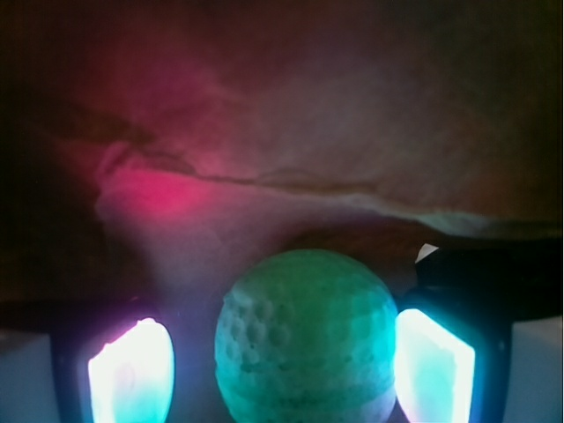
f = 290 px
**Question:** Work out how far the point at column 143, row 90 is from the camera's viewpoint.
[A] 88 millimeters [B] 39 millimeters [C] 59 millimeters [D] 26 millimeters
**Answer:** A

**Question:** What distance is the point at column 429, row 69 from the camera at?
[A] 61 millimeters [B] 44 millimeters [C] 31 millimeters [D] 86 millimeters
**Answer:** D

**Question:** I'd like to know the distance between the point at column 92, row 124 and the point at column 516, row 199.
[A] 204 millimeters [B] 299 millimeters [C] 95 millimeters [D] 139 millimeters
**Answer:** D

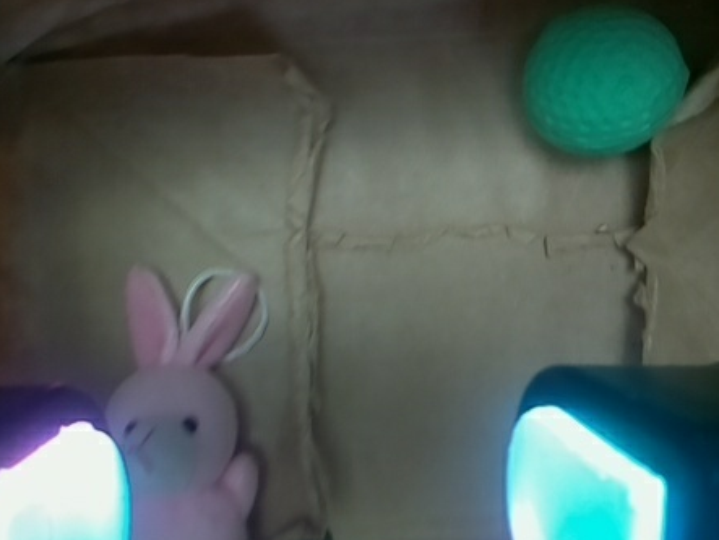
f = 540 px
**Question:** Work out how far the point at column 182, row 106 is from the camera's viewpoint.
[A] 155 millimeters [B] 325 millimeters
**Answer:** A

**Question:** What distance is the point at column 291, row 459 from the camera at?
[A] 170 millimeters [B] 360 millimeters [C] 762 millimeters [D] 1613 millimeters
**Answer:** A

**Question:** I'd like to know the distance between the point at column 398, row 229 and the point at column 291, row 459.
[A] 17 millimeters [B] 80 millimeters [C] 29 millimeters [D] 48 millimeters
**Answer:** B

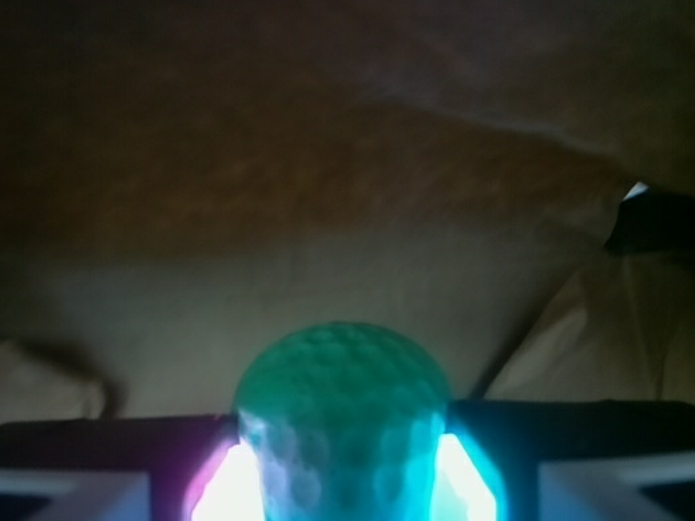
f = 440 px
**Question:** Work out how far the point at column 255, row 170 is from the camera's viewpoint.
[A] 52 millimeters [B] 99 millimeters
**Answer:** B

**Question:** What distance is the point at column 420, row 217 from the camera at?
[A] 469 millimeters [B] 953 millimeters [C] 231 millimeters [D] 113 millimeters
**Answer:** D

**Question:** I'd like to know the distance between the point at column 90, row 140 and the point at column 182, row 343.
[A] 213 millimeters [B] 53 millimeters [C] 106 millimeters
**Answer:** B

